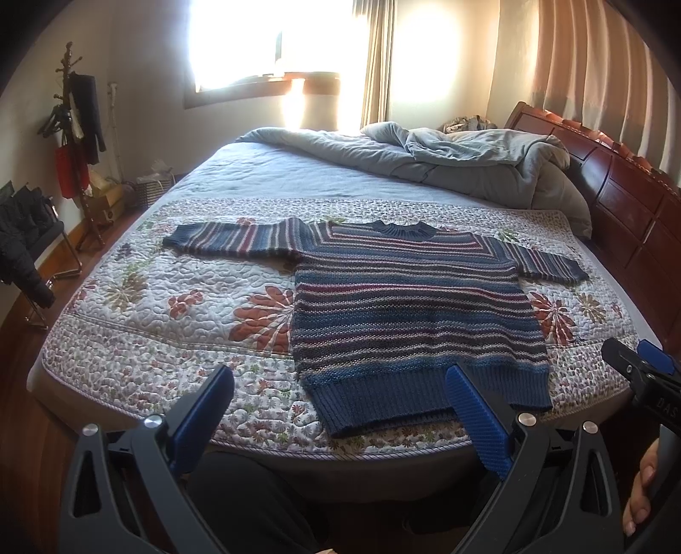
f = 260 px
[INFO] more distant: pixel (365, 445) or pixel (415, 183): pixel (415, 183)
[INFO] deeper of pixel (288, 105) and pixel (327, 481): pixel (288, 105)
[INFO] pixel (208, 370) distance from lens: 354mm
[INFO] camera range to pixel (520, 380): 356mm
[INFO] range to pixel (527, 427): 62mm
